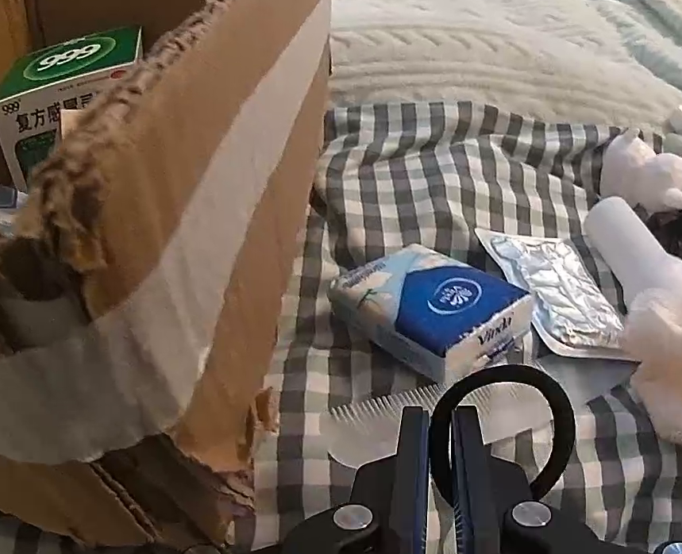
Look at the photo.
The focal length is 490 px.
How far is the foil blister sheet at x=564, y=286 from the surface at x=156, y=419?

approximately 20.8 cm

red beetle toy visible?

no

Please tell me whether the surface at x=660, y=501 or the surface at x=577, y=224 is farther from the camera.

the surface at x=577, y=224

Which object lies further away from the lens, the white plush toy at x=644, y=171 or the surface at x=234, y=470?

the white plush toy at x=644, y=171

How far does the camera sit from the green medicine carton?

approximately 22.1 cm

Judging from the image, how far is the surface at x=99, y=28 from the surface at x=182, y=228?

approximately 29.2 cm

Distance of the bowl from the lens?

I'd need a view that shows the bowl, and this one doesn't.

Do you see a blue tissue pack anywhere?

yes

